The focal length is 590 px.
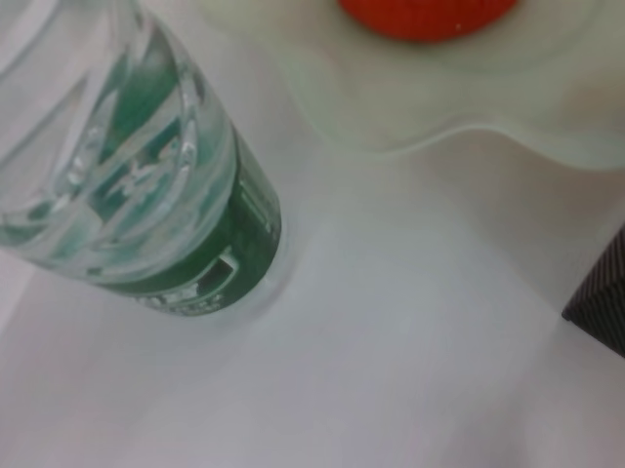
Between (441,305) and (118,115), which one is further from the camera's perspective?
(441,305)

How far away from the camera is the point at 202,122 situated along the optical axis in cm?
12.6

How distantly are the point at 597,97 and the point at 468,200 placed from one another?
61mm

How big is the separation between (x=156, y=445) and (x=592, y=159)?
18.5 centimetres

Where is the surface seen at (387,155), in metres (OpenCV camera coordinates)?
(0.026, -0.031, 0.226)

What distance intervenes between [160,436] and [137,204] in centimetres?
12.3

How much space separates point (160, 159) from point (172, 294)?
5.3 cm

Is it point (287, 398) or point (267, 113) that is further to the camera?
point (267, 113)

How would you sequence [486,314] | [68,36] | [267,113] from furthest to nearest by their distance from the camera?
[267,113] → [486,314] → [68,36]

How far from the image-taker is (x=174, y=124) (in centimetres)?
11.7

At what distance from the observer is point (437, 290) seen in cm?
21.0

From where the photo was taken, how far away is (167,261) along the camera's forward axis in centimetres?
13.8

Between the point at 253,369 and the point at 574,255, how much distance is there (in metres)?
0.119

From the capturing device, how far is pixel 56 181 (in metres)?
0.103

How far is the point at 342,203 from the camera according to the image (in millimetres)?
224

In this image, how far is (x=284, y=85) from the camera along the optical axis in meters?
0.240

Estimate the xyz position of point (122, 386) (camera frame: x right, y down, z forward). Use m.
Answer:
(-0.072, 0.055, 0.217)

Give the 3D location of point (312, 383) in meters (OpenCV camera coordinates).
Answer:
(-0.002, 0.052, 0.207)

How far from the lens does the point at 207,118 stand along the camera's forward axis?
0.422 feet

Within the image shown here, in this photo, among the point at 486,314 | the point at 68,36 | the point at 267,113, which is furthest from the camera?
the point at 267,113

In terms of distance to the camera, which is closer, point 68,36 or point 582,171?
point 68,36

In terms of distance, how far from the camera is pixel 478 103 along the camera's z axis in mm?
226

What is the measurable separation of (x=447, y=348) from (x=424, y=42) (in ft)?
0.391
